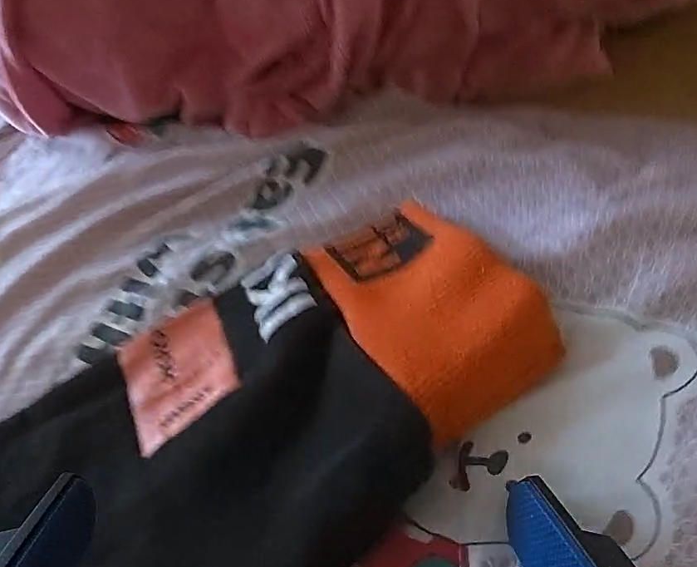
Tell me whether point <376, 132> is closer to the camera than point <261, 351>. no
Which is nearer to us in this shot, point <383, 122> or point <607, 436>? point <607, 436>
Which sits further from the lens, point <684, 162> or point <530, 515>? point <684, 162>
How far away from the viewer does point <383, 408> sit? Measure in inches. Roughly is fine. 5
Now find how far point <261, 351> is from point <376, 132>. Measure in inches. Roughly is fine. 5
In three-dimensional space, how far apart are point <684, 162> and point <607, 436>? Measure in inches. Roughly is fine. 4
